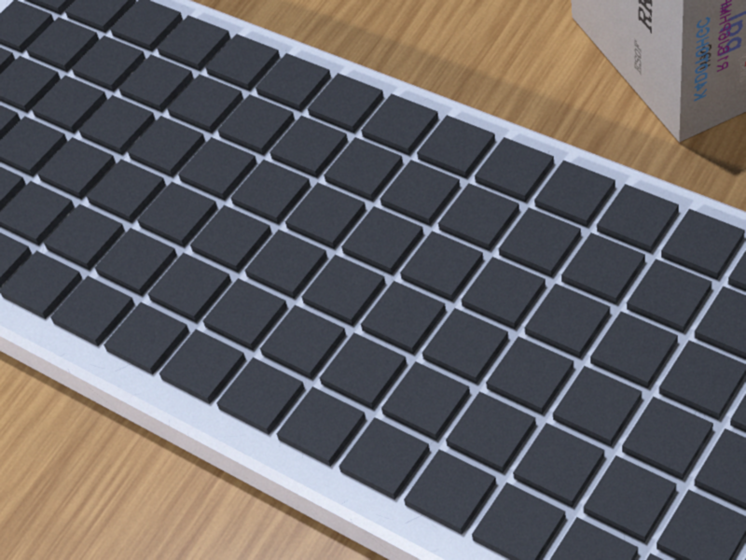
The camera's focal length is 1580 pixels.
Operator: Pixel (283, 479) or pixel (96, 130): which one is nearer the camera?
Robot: pixel (283, 479)
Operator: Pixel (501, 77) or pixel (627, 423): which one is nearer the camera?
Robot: pixel (627, 423)
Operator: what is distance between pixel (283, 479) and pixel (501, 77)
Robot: 0.156m
